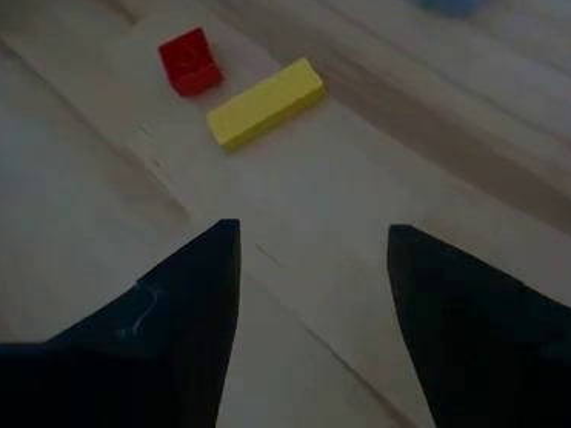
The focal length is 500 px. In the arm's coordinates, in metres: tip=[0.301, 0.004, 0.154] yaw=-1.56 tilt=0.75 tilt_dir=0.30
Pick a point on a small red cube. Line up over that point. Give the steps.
Small red cube: pixel (190, 62)
Where the gripper would land: (378, 297)
Gap right in the picture ≈ -0.104 m
Gap up in the picture ≈ 0.143 m
Picture right, in the arm's axes = (cos(yaw), sin(yaw)) = (cos(-1.56), sin(-1.56)) = (0.011, -1.000)
Picture up, in the arm's axes = (-sin(yaw), cos(yaw)) = (1.000, 0.011)
Move = gap right × picture right + gap up × picture up = -0.104 × (0.011, -1.000) + 0.143 × (1.000, 0.011) = (0.142, 0.106) m
New position = tip + move = (0.301, 0.004) + (0.142, 0.106) = (0.443, 0.110) m
Length of the move = √(0.142² + 0.106²) = 0.177 m
Lined up before the move (within 0.02 m)? 0.177 ≥ 0.02, so no
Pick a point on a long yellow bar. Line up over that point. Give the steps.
Long yellow bar: pixel (267, 105)
Where the gripper would land: (378, 297)
Gap right in the picture ≈ -0.057 m
Gap up in the picture ≈ 0.112 m
Picture right, in the arm's axes = (cos(yaw), sin(yaw)) = (cos(-1.56), sin(-1.56)) = (0.011, -1.000)
Picture up, in the arm's axes = (-sin(yaw), cos(yaw)) = (1.000, 0.011)
Move = gap right × picture right + gap up × picture up = -0.057 × (0.011, -1.000) + 0.112 × (1.000, 0.011) = (0.111, 0.058) m
New position = tip + move = (0.301, 0.004) + (0.111, 0.058) = (0.412, 0.062) m
Length of the move = √(0.111² + 0.058²) = 0.125 m
Lined up before the move (within 0.02 m)? 0.125 ≥ 0.02, so no
